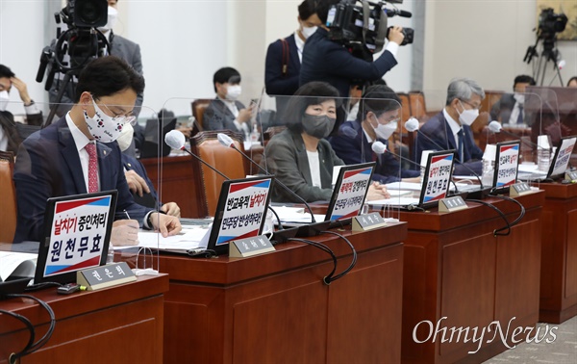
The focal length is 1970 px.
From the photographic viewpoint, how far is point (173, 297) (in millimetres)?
4527

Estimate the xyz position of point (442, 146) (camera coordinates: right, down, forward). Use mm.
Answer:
(608, -138, 7773)

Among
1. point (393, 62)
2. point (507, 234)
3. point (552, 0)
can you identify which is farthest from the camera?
point (552, 0)

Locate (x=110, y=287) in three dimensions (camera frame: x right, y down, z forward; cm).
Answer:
(-34, 20, 381)

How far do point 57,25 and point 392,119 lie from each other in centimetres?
553

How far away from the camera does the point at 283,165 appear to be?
5.86m

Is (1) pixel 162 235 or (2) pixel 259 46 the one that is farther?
(2) pixel 259 46

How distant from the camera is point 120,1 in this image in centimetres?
1281

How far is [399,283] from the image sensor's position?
608 cm

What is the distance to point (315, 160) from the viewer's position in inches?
237

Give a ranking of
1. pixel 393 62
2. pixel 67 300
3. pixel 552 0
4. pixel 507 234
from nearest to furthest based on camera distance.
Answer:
pixel 67 300 < pixel 507 234 < pixel 393 62 < pixel 552 0

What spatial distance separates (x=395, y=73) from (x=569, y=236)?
1129 cm

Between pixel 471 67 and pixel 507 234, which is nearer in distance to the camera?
pixel 507 234

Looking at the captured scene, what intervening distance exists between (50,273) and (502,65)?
1838 cm

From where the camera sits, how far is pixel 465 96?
8437 mm

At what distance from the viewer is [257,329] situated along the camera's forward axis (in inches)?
183

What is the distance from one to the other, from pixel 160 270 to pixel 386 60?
14.0 ft

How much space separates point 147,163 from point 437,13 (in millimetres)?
16828

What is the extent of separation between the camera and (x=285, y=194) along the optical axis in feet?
18.7

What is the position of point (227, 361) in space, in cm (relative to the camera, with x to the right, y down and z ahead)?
(-14, 40, 443)

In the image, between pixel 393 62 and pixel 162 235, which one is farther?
pixel 393 62

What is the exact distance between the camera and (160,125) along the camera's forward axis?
4738mm

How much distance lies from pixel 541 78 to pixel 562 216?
13254 millimetres
